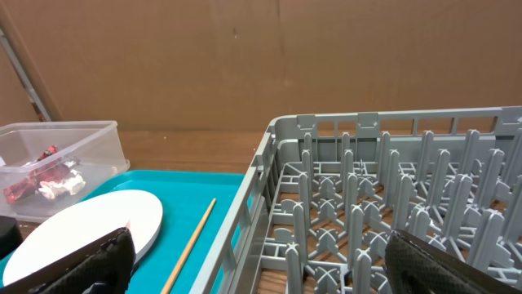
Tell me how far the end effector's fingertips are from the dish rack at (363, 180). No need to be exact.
Looks like 0.31 metres.
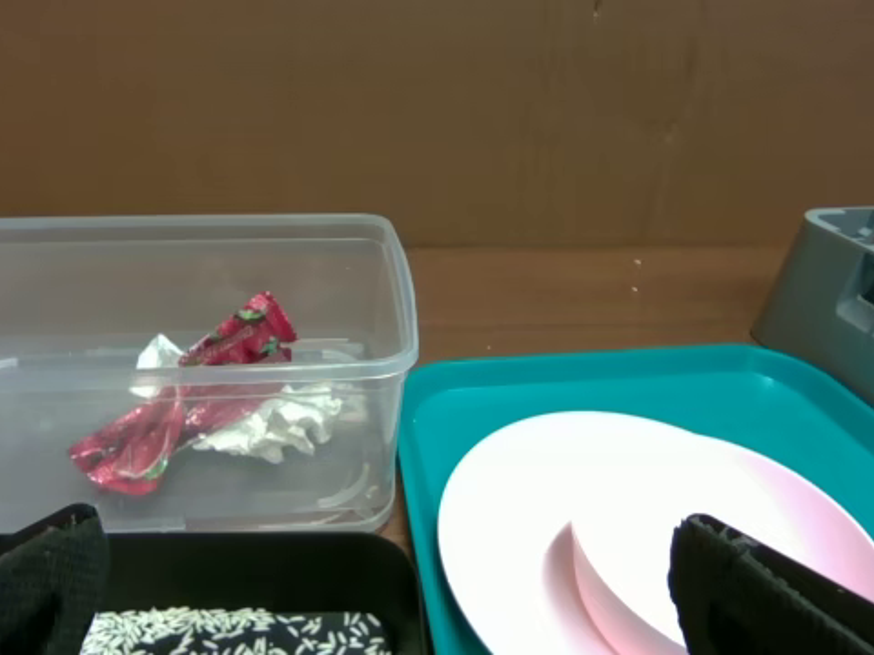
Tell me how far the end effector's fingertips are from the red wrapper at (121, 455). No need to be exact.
Looks like 0.21 metres.
